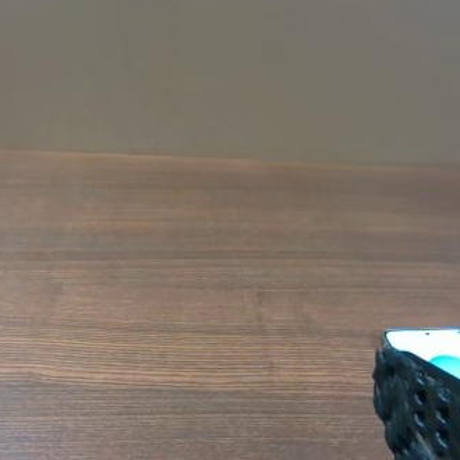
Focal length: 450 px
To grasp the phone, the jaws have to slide right.
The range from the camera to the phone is 33 cm.
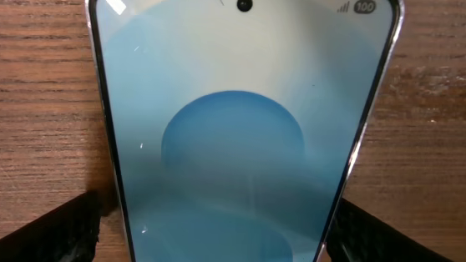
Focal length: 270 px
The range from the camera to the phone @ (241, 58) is 7 cm.
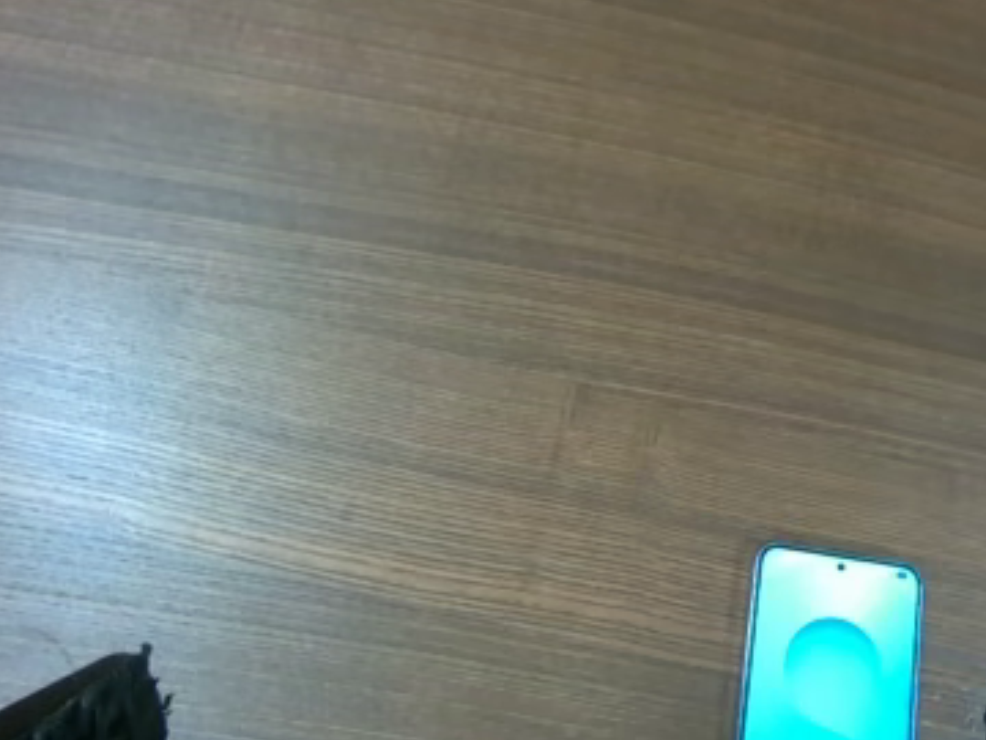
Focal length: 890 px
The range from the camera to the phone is 35 cm.
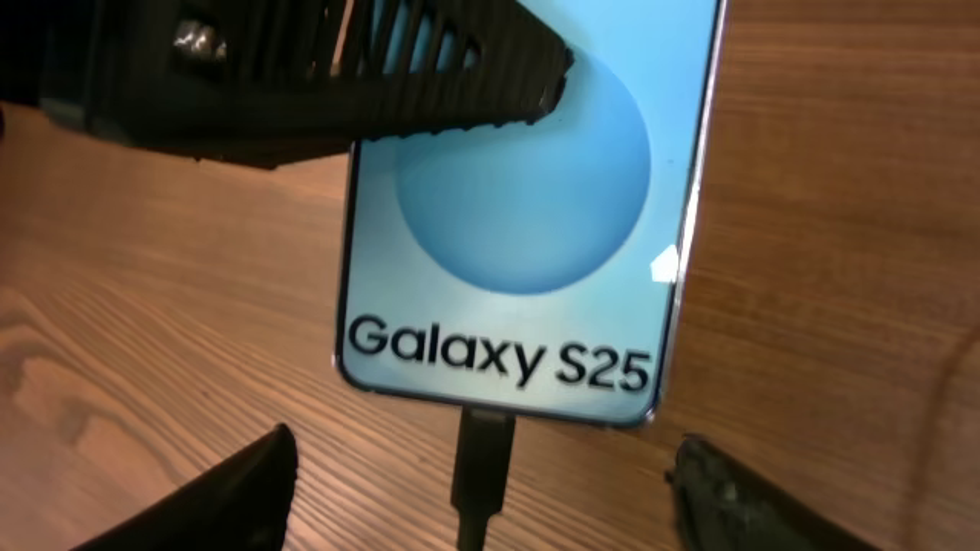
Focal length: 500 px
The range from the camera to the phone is 10 cm.
